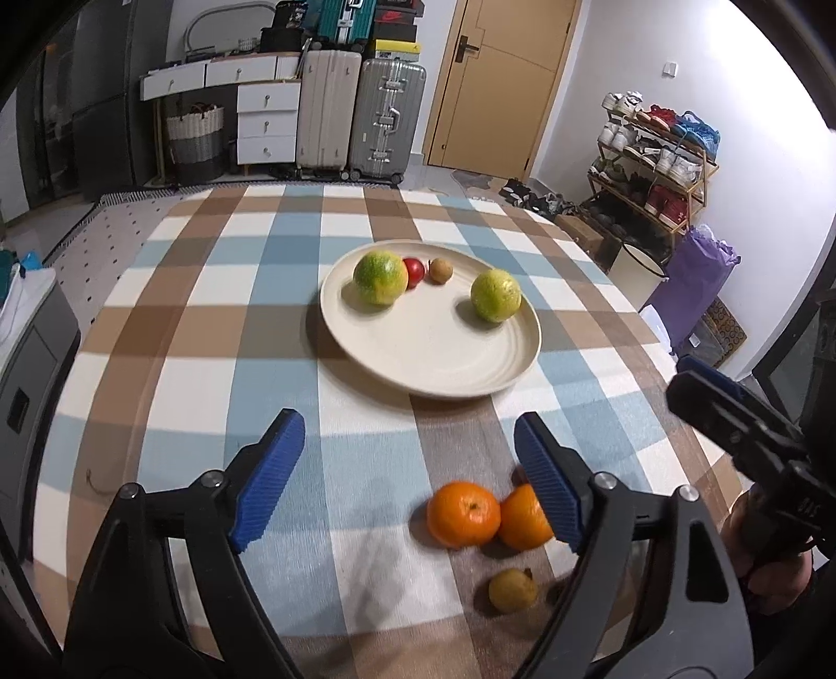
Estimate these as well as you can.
[request] Judging from the image, how far is the yellow citrus at pixel <495, 294> from the green-yellow citrus at pixel <381, 276>? Report lengths in inches. Number only.
[reply] 4.0
[request] Tell me the distance from the viewpoint to the yellow citrus at pixel <495, 294>. Report lengths in inches. Number only.
[reply] 11.0
[request] Distance of the small brown fruit at pixel <512, 590> from the lens? Report lengths in inches. Number only.
[reply] 4.8
[request] Now find how far the shoe rack at pixel <652, 156> is from the small red fruit at pixel <415, 270>. Report lengths in inches. Number only.
[reply] 64.8
[request] What is the Euclidean distance between the cream plate at pixel <444, 368> and the small brown fruit at pixel <512, 590>? Report lengths in inches. Number only.
[reply] 6.9
